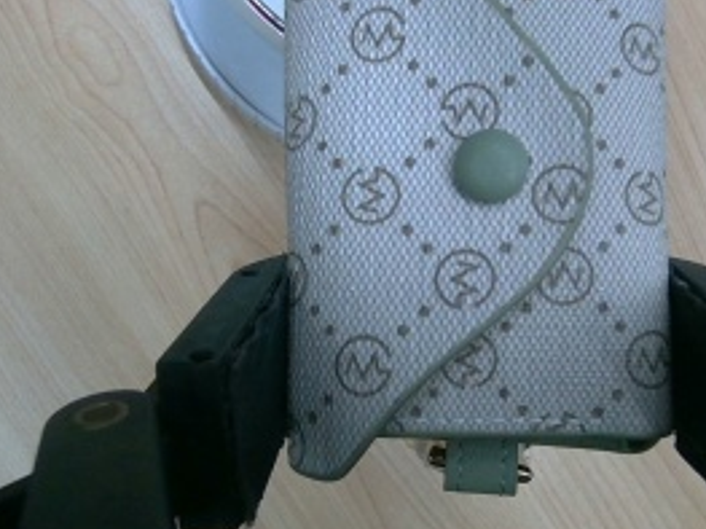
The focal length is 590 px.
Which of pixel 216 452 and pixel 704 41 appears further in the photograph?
pixel 704 41

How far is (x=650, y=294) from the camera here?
80mm

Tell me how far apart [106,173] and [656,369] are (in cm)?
21.0

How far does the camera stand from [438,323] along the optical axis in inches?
3.22

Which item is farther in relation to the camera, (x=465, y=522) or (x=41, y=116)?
(x=465, y=522)

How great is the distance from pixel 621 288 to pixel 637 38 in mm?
36

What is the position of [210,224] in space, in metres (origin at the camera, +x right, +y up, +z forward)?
(-0.055, 0.016, 0.237)

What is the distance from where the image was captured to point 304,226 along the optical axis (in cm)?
8.6

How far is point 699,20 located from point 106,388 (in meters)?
0.313

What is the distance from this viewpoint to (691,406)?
3.08 inches

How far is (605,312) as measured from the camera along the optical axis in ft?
0.262

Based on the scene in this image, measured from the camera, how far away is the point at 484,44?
81 mm

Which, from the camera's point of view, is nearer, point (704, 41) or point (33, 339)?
point (33, 339)

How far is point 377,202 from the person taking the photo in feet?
0.273

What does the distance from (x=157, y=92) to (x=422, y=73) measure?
7.00 inches

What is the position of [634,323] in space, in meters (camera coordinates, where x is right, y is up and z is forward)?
(0.041, -0.009, 0.080)

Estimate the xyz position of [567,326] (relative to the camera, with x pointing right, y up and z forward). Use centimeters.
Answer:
(3.1, -0.9, 8.0)

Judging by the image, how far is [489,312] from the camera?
3.18 inches

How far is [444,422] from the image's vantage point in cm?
8.2

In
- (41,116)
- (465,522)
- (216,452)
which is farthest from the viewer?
(465,522)

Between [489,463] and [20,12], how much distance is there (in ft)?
0.770

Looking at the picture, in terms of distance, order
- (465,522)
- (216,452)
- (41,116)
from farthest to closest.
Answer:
1. (465,522)
2. (41,116)
3. (216,452)
